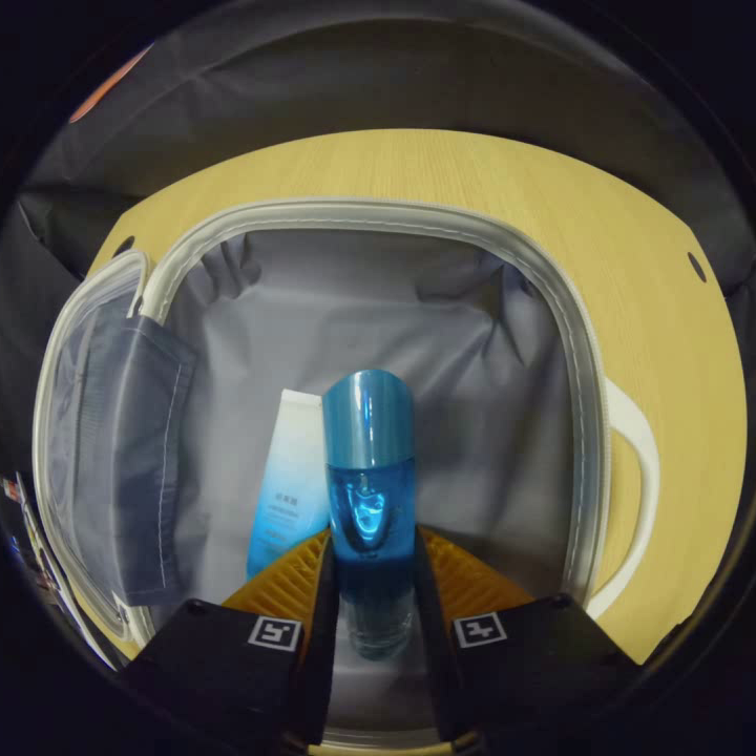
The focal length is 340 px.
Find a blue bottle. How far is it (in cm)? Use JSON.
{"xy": [365, 402], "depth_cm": 11.1}
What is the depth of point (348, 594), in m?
0.118
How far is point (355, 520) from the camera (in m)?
0.116
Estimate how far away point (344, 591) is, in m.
0.118
